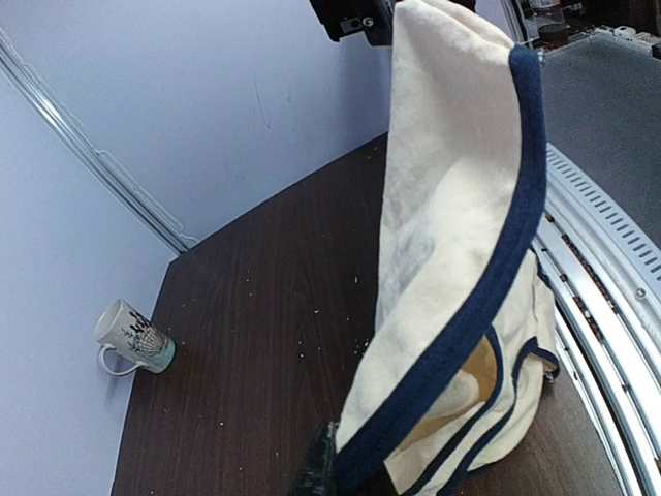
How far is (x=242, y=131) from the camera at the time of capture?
0.73 m

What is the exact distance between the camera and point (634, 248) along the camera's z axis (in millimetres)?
275

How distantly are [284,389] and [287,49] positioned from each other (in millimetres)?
621

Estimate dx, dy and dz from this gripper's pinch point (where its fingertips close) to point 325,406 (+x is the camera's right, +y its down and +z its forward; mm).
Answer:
(-17, 112, 271)

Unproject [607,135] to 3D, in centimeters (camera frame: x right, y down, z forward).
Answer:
(38.7, -17.7, 37.8)

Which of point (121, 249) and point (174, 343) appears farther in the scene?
point (121, 249)

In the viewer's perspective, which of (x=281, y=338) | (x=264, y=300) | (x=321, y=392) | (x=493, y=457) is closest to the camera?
(x=493, y=457)

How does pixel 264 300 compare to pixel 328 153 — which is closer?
pixel 264 300

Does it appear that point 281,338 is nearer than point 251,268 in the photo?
Yes

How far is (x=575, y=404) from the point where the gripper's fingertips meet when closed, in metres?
0.25

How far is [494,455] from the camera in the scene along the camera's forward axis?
0.23 metres

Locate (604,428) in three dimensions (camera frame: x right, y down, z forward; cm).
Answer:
(21.7, 13.9, 20.4)

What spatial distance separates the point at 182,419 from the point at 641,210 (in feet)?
2.24

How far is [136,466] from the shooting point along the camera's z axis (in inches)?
17.37

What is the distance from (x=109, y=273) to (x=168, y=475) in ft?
1.58

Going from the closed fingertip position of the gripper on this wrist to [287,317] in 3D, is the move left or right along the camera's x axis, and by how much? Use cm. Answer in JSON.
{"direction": "left", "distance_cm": 7.6}

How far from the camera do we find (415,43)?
96 mm

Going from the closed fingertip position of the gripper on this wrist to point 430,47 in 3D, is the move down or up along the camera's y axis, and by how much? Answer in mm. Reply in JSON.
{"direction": "up", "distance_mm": 117}

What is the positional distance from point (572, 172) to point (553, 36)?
0.57 m

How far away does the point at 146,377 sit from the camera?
58.5 centimetres

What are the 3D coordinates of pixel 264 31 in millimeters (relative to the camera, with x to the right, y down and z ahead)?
(-149, -451, 583)

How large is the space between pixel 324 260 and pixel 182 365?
1.029 feet

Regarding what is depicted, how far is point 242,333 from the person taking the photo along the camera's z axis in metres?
0.52

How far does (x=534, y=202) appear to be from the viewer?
0.07 m

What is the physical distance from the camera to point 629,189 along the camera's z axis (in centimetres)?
31.4

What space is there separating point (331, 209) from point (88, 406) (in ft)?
1.94

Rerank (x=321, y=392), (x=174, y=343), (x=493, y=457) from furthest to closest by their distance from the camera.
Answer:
1. (x=174, y=343)
2. (x=321, y=392)
3. (x=493, y=457)
